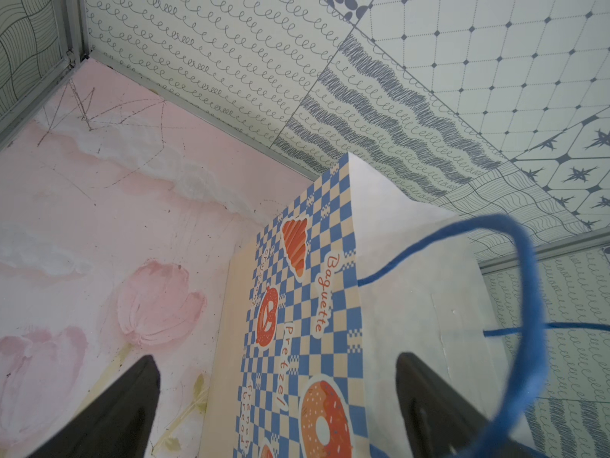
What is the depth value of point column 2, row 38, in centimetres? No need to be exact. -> 29 centimetres
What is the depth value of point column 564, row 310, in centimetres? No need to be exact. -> 75 centimetres
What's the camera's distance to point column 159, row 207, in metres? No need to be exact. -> 0.38 metres
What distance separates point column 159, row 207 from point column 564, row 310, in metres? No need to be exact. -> 1.00 metres
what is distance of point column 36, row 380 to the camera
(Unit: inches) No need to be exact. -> 10 inches
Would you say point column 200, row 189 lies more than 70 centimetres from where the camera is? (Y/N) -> N
